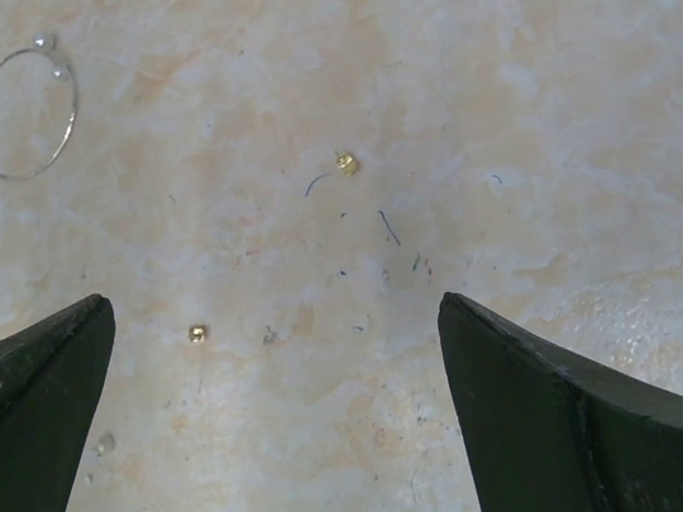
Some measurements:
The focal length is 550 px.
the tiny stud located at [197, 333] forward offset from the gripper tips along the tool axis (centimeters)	10
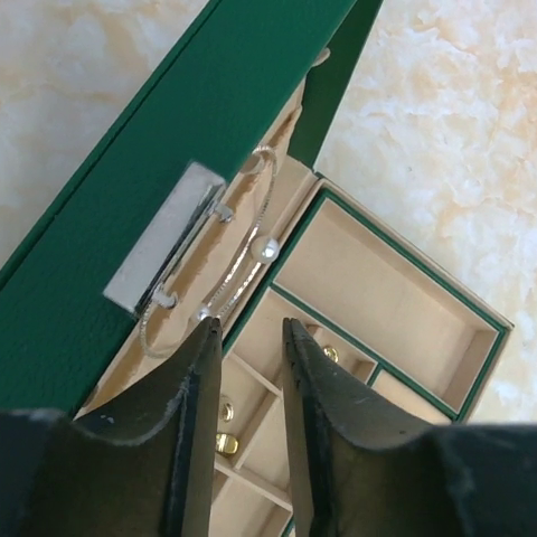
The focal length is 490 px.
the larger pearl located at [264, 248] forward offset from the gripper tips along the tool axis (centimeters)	10
